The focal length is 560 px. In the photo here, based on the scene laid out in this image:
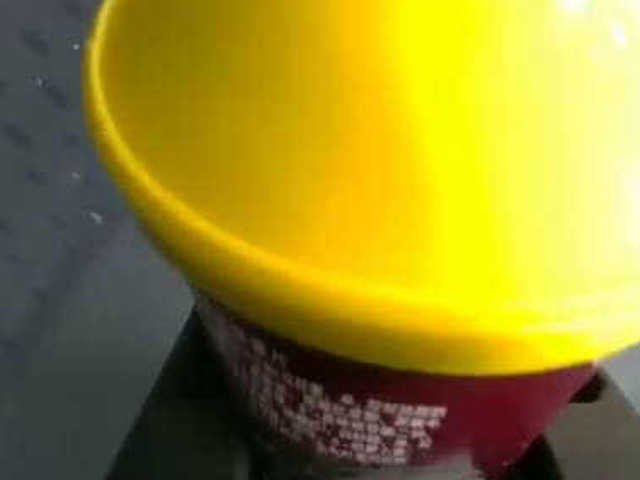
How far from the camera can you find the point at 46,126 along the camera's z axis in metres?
0.251

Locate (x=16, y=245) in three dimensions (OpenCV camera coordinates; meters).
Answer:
(-0.135, 0.003, 0.248)

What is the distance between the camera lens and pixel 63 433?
9.02 inches

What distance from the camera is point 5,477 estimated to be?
8.56 inches

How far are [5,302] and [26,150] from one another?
2.67 inches

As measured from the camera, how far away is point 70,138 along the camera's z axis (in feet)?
0.881

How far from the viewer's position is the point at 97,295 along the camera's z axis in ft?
0.890

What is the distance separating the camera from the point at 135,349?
0.254 m

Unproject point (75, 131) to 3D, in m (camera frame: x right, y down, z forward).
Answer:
(-0.118, -0.052, 0.271)

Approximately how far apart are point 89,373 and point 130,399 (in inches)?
0.92

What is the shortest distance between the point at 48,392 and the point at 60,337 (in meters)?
0.027

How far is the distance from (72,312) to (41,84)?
0.341 ft

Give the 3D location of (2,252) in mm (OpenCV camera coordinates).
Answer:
(-137, 6, 240)

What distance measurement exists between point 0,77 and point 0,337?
0.112m

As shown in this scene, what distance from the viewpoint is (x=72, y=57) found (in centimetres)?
25.4

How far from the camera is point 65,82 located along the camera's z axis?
0.254 m

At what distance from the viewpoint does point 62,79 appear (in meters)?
0.251

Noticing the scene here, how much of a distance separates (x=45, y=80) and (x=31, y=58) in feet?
0.040
